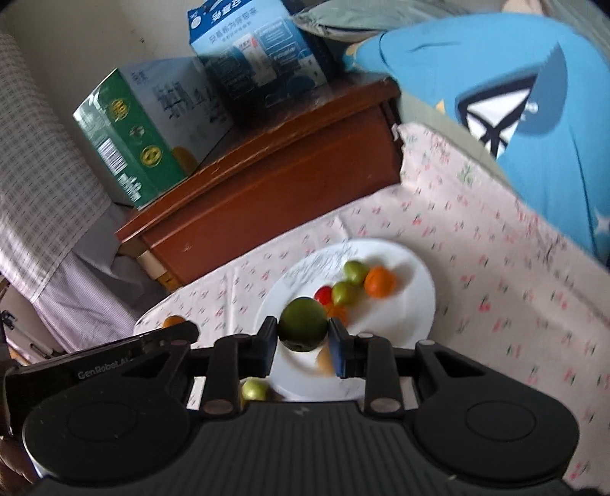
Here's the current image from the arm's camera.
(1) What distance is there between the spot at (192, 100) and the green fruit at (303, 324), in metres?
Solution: Looks like 0.482 m.
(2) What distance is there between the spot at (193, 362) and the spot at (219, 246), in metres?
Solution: Looks like 0.392 m.
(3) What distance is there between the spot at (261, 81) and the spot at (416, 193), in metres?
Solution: Looks like 0.389 m.
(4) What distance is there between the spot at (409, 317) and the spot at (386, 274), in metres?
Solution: Looks like 0.049 m.
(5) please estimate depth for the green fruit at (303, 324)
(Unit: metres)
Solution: About 0.136 m from the camera.
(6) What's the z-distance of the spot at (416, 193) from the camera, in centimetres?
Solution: Around 38.3 cm.
